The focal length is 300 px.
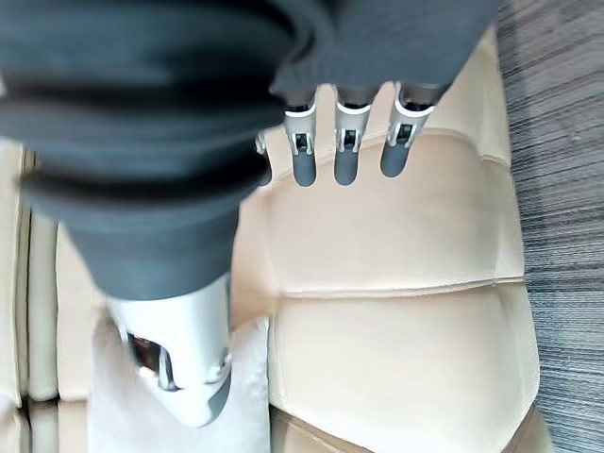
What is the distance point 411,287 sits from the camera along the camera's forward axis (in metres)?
0.336

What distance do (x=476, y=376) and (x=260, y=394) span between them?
332 mm

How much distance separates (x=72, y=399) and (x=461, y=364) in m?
0.930

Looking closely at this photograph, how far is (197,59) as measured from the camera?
4.4 centimetres

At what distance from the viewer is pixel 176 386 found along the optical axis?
0.268ft

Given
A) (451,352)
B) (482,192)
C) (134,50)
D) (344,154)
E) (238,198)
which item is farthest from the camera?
(482,192)

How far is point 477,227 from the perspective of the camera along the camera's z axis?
37.2cm

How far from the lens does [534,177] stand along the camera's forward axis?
0.531 metres

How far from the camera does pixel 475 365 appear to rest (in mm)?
321

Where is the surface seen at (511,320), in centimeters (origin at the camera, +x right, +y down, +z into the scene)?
(28.2, 10.2, 38.2)

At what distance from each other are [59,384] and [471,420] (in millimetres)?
952

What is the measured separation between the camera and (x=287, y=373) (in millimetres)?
463

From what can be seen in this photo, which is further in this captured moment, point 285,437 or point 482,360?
point 285,437

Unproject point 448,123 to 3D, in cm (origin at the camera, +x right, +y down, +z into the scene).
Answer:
(20.2, -15.0, 38.1)

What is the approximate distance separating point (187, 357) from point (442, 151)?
0.381 metres

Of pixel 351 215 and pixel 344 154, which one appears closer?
pixel 344 154

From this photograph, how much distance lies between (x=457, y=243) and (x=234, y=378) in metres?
0.398

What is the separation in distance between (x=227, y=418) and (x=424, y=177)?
46.2 centimetres

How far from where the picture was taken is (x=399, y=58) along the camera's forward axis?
2.66 inches

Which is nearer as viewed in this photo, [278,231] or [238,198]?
[238,198]

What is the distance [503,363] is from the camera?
13.48 inches

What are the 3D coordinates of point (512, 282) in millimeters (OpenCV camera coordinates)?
(306, 58, 411)

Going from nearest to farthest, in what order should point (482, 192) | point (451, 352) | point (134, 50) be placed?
point (134, 50) < point (451, 352) < point (482, 192)
